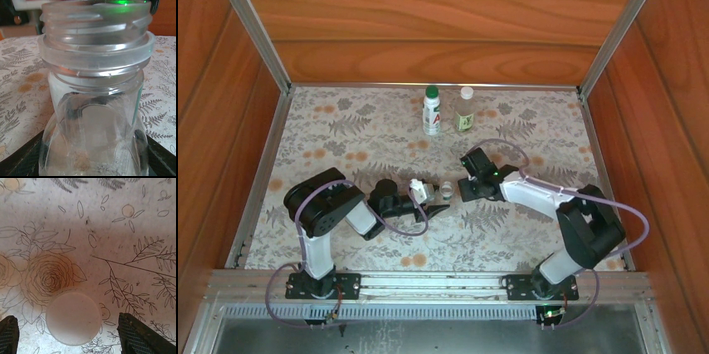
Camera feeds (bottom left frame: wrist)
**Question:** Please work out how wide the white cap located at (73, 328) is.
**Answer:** 4 centimeters

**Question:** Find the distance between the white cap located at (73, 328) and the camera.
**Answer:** 12 centimeters

